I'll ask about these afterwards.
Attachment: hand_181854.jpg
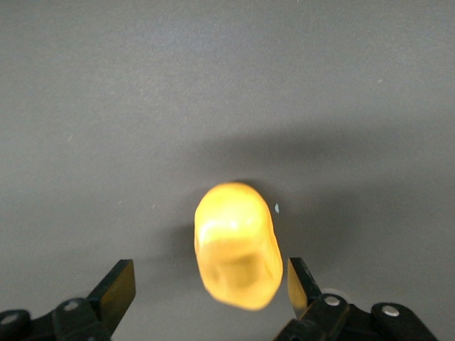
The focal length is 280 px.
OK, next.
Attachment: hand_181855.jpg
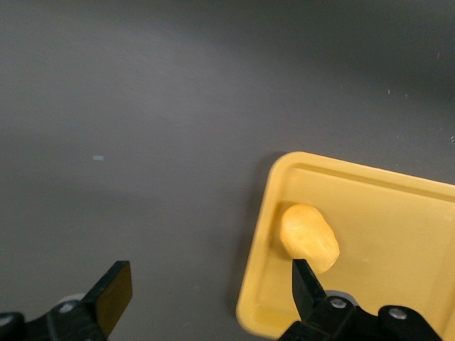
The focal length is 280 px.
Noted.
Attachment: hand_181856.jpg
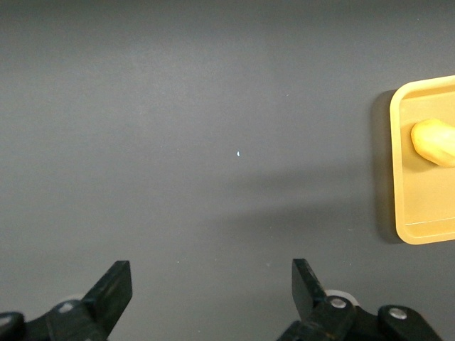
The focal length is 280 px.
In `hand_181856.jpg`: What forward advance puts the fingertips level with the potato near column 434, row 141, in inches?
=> 9.7 inches.
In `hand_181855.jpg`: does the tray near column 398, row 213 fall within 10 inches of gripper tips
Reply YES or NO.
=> NO.
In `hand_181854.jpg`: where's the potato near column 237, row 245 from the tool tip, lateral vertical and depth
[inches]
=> 0.6 inches to the right, 0.7 inches up and 0.2 inches forward.
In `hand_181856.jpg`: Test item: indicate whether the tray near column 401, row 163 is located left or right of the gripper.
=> Right.
